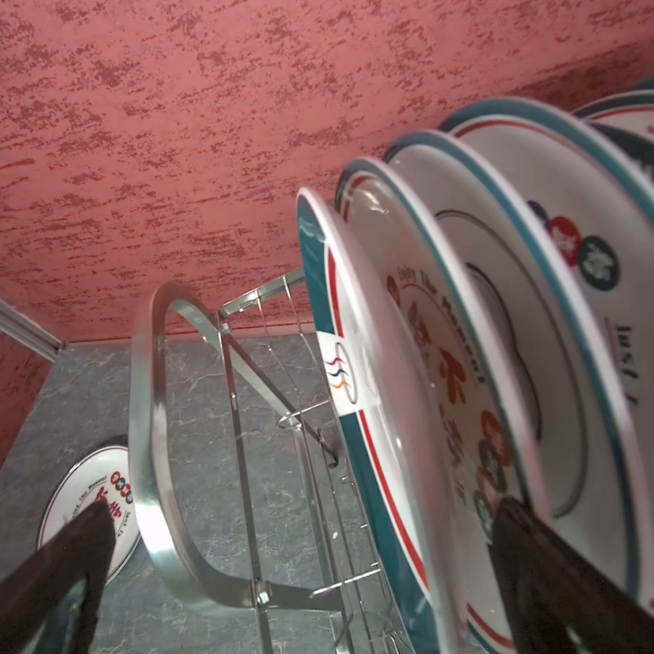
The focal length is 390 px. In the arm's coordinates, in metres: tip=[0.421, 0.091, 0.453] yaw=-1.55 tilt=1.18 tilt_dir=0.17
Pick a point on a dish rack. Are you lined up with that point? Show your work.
Dish rack: at (178, 565)
Going straight down, the gripper lands at: (390, 595)
Offset right in the image ≈ -0.066 m
Offset up in the image ≈ 0.002 m
Image right, in the arm's axes = (cos(yaw), sin(yaw)) = (cos(-1.55), sin(-1.55)) = (0.021, -1.000)
Image up, in the arm's axes = (-sin(yaw), cos(yaw)) = (1.000, 0.021)
Move = offset right * image right + offset up * image up = -0.066 * (0.021, -1.000) + 0.002 * (1.000, 0.021) = (0.001, 0.066) m
Goal = tip + move = (0.421, 0.091) + (0.001, 0.066) = (0.422, 0.157) m
Distance to move = sqrt(0.001^2 + 0.066^2) = 0.066 m
Lined up (within 0.02 m)? 0.066 >= 0.02, so no
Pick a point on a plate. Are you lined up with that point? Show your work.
Plate: at (650, 284)
Going straight down, the gripper lands at: (390, 595)
Offset right in the image ≈ 0.100 m
Offset up in the image ≈ 0.052 m
Image right, in the arm's axes = (cos(yaw), sin(yaw)) = (cos(-1.55), sin(-1.55)) = (0.021, -1.000)
Image up, in the arm's axes = (-sin(yaw), cos(yaw)) = (1.000, 0.021)
Move = offset right * image right + offset up * image up = 0.100 * (0.021, -1.000) + 0.052 * (1.000, 0.021) = (0.054, -0.099) m
Goal = tip + move = (0.421, 0.091) + (0.054, -0.099) = (0.475, -0.008) m
Distance to move = sqrt(0.054^2 + (-0.099)^2) = 0.113 m
Lined up (within 0.02 m)? 0.113 >= 0.02, so no
